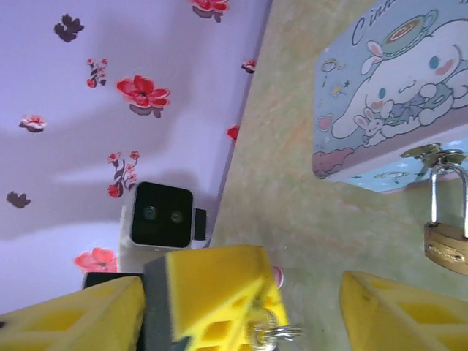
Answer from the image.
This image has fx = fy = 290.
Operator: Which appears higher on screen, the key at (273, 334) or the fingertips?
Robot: The fingertips.
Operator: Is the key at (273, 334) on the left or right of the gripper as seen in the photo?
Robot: Right.
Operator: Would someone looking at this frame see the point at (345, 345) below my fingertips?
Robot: Yes.
